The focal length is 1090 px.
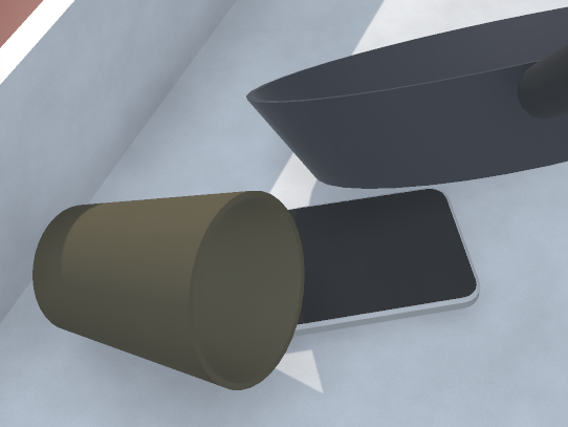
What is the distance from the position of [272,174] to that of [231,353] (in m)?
0.132

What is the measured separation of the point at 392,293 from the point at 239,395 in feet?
0.296

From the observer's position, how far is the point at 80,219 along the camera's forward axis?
1.627ft

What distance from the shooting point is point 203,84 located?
64.7 centimetres

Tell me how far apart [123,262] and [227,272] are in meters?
0.072

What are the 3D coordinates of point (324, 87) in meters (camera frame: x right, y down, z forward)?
(0.022, -0.069, 0.601)

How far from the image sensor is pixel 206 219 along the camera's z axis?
0.446 meters

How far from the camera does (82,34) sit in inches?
20.90

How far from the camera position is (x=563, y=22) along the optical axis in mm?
614

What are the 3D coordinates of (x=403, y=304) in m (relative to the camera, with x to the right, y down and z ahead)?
(0.058, 0.044, 0.530)

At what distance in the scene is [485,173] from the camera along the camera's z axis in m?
0.441

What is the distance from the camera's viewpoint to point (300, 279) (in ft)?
1.654

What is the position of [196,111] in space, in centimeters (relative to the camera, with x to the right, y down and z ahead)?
(-5.0, -5.8, 63.2)

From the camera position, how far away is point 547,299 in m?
0.539

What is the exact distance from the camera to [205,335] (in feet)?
1.679
